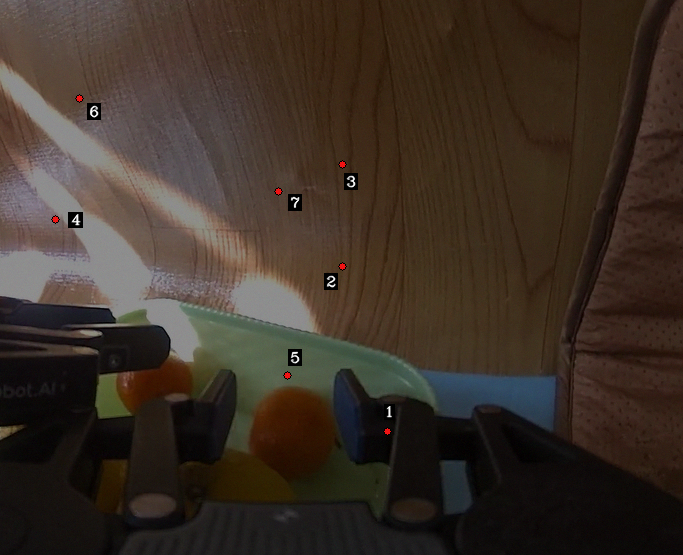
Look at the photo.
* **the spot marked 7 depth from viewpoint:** 251 millimetres
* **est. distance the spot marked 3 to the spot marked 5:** 113 millimetres
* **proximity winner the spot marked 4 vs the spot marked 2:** The spot marked 2
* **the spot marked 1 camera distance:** 97 millimetres
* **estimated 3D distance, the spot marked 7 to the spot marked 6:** 148 millimetres
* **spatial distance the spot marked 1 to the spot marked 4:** 351 millimetres
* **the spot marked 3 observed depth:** 230 millimetres
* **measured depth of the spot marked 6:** 233 millimetres
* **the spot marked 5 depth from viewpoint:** 193 millimetres
